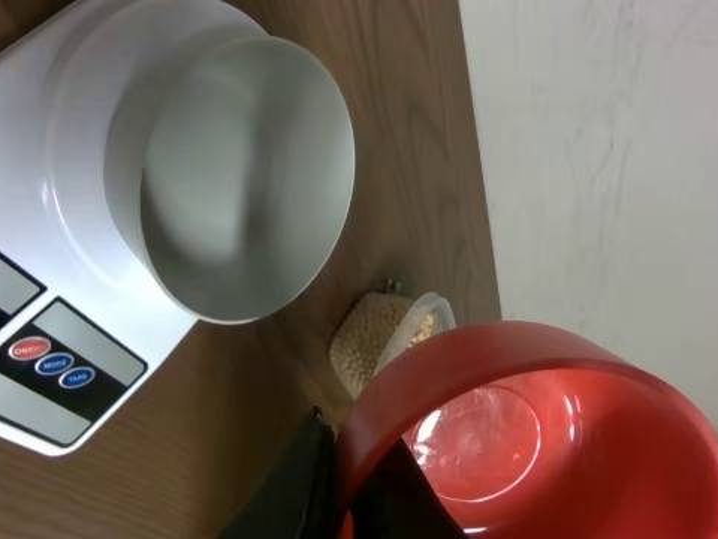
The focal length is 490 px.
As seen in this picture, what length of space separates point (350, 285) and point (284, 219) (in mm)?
190

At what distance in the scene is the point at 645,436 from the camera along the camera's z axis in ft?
0.317

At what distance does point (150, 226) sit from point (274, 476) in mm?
172

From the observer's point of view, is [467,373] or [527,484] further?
[527,484]

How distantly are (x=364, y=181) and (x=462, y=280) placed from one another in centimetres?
30.7

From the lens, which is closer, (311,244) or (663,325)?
(311,244)

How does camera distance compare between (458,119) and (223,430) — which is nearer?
(223,430)

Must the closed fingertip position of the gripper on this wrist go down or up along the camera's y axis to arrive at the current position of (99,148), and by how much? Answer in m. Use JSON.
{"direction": "up", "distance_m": 0.081}

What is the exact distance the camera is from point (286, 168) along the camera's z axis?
9.89 inches

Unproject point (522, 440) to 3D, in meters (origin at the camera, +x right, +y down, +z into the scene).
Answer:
(0.036, 0.038, 0.107)

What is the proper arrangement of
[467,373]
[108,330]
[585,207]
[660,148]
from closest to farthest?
[467,373] < [108,330] < [660,148] < [585,207]

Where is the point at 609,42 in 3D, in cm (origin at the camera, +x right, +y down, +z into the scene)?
(20.7, -18.7, 40.2)

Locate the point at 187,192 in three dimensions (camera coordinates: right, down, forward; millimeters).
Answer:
(-80, -36, 225)

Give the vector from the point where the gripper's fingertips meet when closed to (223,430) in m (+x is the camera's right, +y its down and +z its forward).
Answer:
(-0.098, 0.085, 0.262)

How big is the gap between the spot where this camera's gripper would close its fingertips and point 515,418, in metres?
0.037

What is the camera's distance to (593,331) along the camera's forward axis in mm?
752

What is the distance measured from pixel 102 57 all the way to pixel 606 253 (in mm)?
587

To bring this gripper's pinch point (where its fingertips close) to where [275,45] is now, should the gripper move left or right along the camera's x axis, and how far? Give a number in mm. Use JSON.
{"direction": "left", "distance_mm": 29}

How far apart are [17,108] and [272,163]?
11.1 cm

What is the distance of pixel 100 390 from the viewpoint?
24.1cm

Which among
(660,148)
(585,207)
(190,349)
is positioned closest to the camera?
(190,349)

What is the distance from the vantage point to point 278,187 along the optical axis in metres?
0.256

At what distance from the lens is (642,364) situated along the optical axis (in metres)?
0.748

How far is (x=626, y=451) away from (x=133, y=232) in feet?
0.525

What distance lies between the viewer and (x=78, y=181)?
18.7 centimetres

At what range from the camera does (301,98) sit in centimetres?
22.2

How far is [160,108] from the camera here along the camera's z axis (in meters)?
0.156
